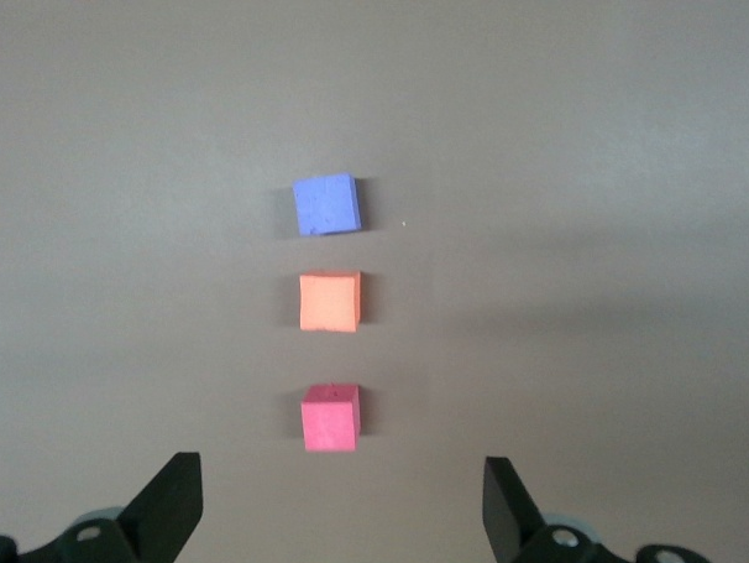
Prompt: how far left-right is the orange block relative to the hand
Round it. Spell it out.
Response: four centimetres left

Prompt: how far left-right is the purple-blue cube at (326,204) relative to the hand
Round it. Spell it out.
Response: four centimetres left

Prompt: how far left-right is the pinkish-red cube at (330,418) relative to the hand
Round it. Spell it out.
Response: four centimetres left

Prompt: How far ahead of the fingertips, along the gripper's axis, is the pinkish-red cube at (330,418)? Round it. Spell it out.
Response: thirty-eight centimetres

Prompt: How should the TCP move vertically in its camera image, up or down, to point straight at the orange block?
Response: up

